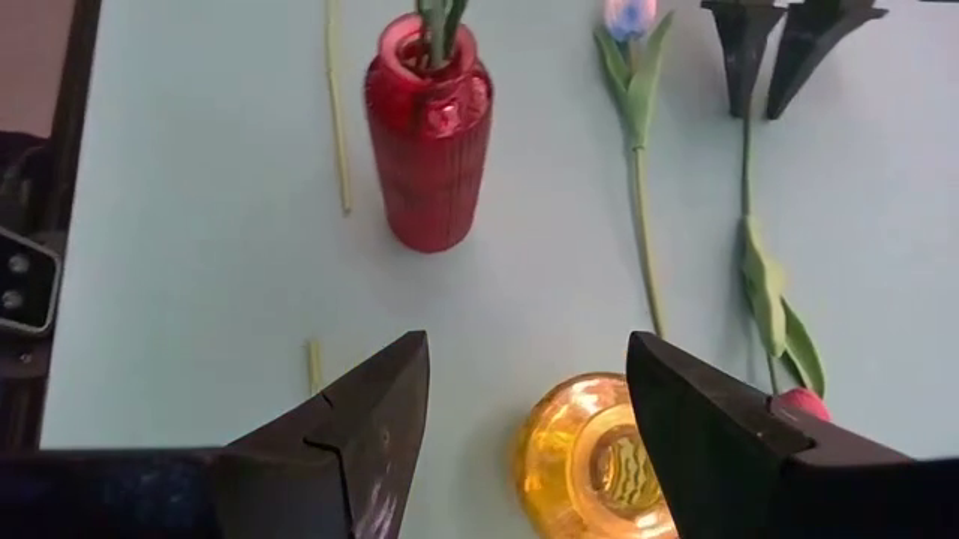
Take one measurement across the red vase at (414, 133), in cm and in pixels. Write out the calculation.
Actual size ≈ 4.8 cm
Opposite edges: (370, 133), (489, 133)
Apparent size = 489 - 370 = 119 px
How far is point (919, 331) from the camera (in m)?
0.298
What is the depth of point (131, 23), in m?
0.319
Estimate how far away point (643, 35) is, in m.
0.341
